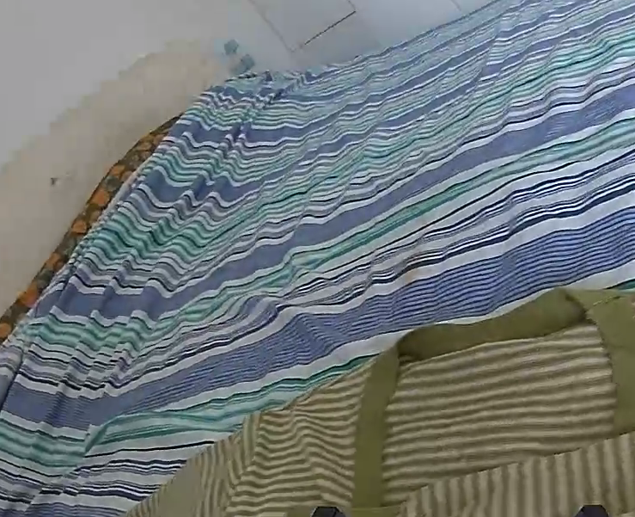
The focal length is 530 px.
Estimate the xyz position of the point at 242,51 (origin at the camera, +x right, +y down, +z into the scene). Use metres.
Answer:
(-0.350, -0.880, 2.118)

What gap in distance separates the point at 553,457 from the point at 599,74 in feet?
1.409

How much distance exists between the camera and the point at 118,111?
139.2 centimetres

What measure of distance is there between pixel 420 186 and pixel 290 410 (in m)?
0.266

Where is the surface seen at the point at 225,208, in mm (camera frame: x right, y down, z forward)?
(-180, -100, 1021)

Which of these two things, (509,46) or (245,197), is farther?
(245,197)

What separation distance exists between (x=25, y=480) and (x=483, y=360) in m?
0.725

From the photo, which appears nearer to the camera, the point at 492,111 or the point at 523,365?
the point at 523,365

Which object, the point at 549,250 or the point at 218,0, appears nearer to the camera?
the point at 549,250

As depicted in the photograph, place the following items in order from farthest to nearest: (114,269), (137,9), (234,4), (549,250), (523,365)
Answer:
(234,4)
(137,9)
(114,269)
(549,250)
(523,365)

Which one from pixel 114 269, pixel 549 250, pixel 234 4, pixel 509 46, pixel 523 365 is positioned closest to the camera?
pixel 523 365

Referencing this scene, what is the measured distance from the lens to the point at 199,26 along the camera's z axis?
2.014 meters

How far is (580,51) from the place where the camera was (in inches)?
21.76

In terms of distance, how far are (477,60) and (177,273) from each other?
60.1cm

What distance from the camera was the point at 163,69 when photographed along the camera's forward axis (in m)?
1.564

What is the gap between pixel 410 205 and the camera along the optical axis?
50.4 centimetres

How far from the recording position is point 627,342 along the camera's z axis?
0.210 meters

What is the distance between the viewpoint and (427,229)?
44.0cm

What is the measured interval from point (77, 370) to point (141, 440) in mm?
318

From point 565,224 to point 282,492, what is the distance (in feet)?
0.822

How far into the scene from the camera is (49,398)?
29.86 inches

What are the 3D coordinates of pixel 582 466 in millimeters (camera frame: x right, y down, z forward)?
(108, 84, 186)

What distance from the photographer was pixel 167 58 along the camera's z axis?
1.612m
